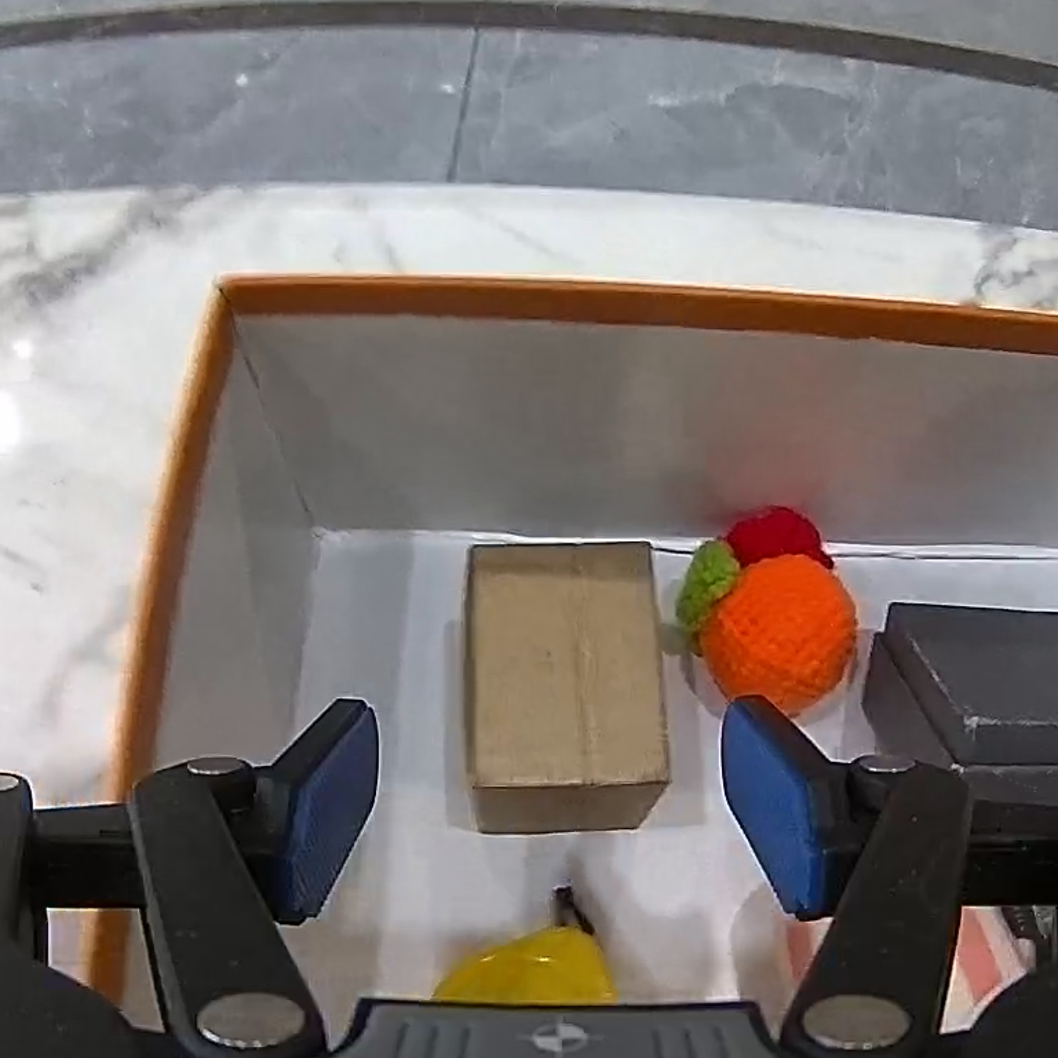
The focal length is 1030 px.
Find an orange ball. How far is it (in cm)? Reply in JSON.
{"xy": [776, 635], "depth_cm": 25.2}
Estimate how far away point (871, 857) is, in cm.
8.2
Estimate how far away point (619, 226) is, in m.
0.368
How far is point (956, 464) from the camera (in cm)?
26.2
